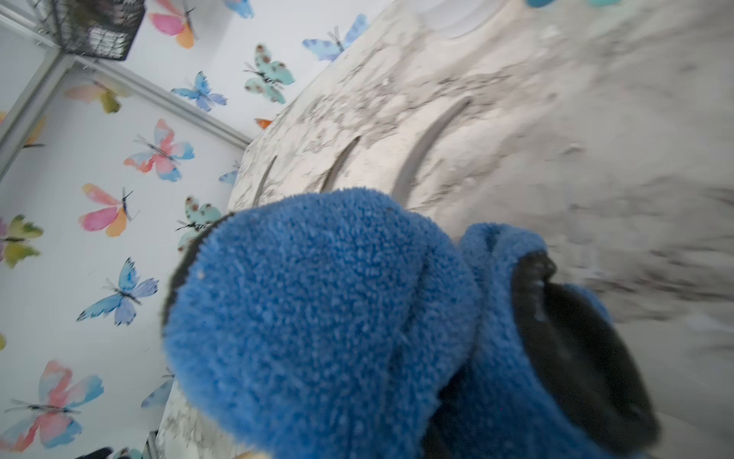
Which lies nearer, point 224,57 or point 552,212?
point 552,212

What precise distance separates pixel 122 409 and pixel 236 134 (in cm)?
69.1

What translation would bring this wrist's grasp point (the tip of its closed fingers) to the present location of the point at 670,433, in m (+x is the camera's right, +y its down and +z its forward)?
(0.110, 0.022, 0.003)

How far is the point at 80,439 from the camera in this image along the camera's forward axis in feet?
1.712

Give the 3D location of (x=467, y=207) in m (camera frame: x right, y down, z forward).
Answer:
(0.072, -0.014, 0.187)

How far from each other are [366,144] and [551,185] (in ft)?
0.666

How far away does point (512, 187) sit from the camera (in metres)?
0.168

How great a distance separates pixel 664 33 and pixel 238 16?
0.582 m

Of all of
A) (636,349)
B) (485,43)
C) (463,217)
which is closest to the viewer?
(636,349)

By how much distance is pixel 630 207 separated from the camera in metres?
0.124

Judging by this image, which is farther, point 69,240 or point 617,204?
point 69,240

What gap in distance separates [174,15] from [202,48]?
60 mm

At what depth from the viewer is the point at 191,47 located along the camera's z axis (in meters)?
0.542

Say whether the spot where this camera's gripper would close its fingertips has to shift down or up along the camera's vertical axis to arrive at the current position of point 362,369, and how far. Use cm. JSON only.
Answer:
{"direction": "up", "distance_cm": 2.9}

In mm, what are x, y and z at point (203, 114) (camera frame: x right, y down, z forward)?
(-466, -298, 724)

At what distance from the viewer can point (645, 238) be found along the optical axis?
4.62 inches

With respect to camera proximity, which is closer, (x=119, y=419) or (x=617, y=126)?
(x=617, y=126)

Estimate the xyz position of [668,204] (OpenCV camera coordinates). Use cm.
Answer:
(13.5, -1.0, 11.5)

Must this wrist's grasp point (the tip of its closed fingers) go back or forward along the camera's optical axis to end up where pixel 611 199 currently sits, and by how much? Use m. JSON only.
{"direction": "forward", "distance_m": 0.036}

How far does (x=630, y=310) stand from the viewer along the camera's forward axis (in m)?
0.114

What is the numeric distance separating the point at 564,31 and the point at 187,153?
0.839 metres

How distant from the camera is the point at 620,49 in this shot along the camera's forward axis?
147mm

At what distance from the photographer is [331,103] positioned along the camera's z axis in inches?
16.57

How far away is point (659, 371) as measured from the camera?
103 millimetres

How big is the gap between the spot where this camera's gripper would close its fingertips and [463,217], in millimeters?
126

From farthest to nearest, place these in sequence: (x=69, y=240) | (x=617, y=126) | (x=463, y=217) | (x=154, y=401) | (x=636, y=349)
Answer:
(x=154, y=401) > (x=69, y=240) > (x=463, y=217) > (x=617, y=126) > (x=636, y=349)

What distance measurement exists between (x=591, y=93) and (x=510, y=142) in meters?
0.047
